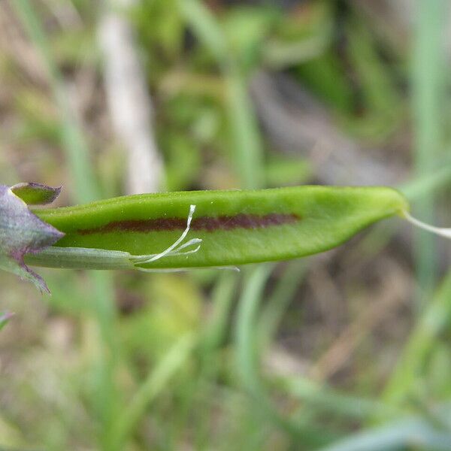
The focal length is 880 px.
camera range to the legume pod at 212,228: 3 inches
